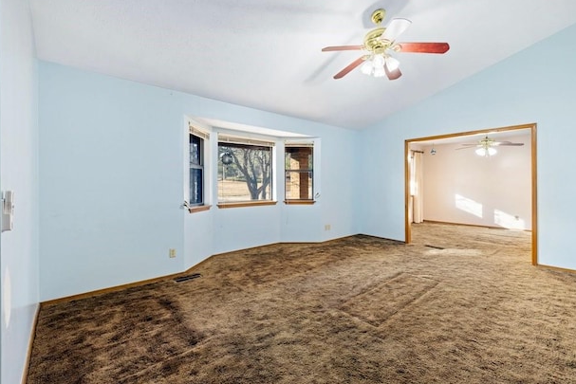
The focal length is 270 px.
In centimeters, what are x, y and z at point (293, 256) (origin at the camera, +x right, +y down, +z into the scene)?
(9, 103, 432)

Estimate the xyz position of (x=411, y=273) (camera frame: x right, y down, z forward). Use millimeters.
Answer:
(1592, 1053, 3466)

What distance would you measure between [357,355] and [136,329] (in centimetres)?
173

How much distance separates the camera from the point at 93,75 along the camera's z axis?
2.86 m

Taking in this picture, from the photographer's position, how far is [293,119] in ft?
15.9

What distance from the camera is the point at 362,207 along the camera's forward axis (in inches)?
236

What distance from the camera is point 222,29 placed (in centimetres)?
250

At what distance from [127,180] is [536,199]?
5.35 m

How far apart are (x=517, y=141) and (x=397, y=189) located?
401cm

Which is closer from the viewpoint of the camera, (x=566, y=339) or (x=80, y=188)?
(x=566, y=339)

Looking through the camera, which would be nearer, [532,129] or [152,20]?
[152,20]

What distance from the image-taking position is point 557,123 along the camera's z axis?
3569 mm

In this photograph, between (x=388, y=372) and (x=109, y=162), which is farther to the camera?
(x=109, y=162)

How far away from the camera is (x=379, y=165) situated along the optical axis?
5.66m

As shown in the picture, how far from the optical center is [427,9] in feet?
8.89

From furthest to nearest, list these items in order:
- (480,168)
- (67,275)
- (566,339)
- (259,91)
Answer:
1. (480,168)
2. (259,91)
3. (67,275)
4. (566,339)

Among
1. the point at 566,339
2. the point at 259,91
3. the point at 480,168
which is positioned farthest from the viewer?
the point at 480,168

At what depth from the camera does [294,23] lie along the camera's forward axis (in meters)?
2.56

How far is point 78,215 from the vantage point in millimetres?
2786

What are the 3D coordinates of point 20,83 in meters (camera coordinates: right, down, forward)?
(-1.52, -0.61, 1.55)

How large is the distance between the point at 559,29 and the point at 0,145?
5.56m

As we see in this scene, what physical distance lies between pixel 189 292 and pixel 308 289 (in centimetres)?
129

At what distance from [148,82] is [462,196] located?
8.04 meters
